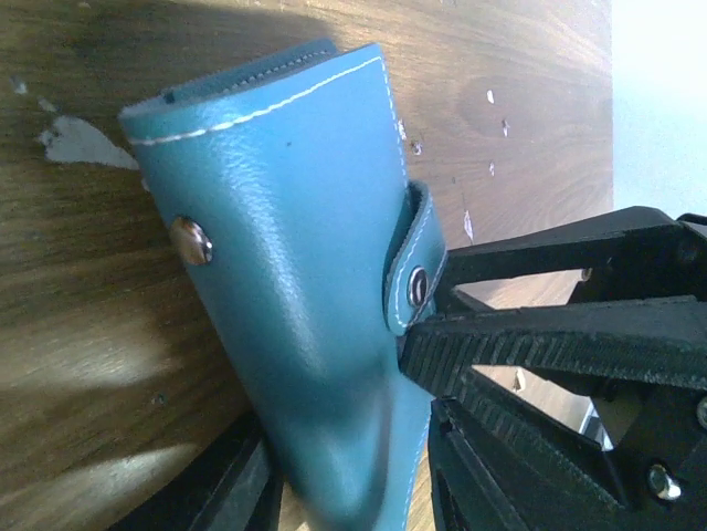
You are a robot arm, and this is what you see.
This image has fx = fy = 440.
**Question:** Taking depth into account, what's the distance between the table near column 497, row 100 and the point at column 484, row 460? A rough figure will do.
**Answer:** 17 cm

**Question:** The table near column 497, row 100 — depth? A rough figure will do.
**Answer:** 20 cm

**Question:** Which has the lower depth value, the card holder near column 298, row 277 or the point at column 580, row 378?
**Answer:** the card holder near column 298, row 277

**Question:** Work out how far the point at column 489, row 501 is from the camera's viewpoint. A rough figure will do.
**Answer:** 6 cm

